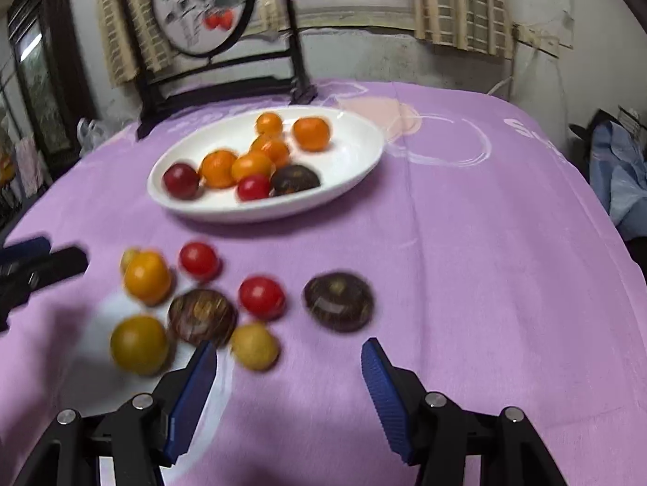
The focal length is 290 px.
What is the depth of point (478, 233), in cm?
19.5
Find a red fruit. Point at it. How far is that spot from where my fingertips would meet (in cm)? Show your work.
Where the fingertips would meet: pixel (293, 351), depth ~ 12.9 cm
Red fruit: pixel (262, 296), depth ~ 16.5 cm
Forward = object depth - fingertip depth = 16.5 - 12.9 = 3.6 cm
Right of the fingertips ~ -1.8 cm
Down from the fingertips ~ -2.2 cm
Total distance = sqrt(forward**2 + right**2 + down**2) = sqrt(3.6**2 + (-1.8)**2 + (-2.2)**2) = 4.6 cm
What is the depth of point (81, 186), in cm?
37.5
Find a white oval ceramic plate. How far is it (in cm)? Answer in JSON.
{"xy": [353, 154], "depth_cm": 29.2}
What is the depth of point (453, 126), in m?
0.313
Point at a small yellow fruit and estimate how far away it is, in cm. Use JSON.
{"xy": [254, 346], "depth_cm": 14.7}
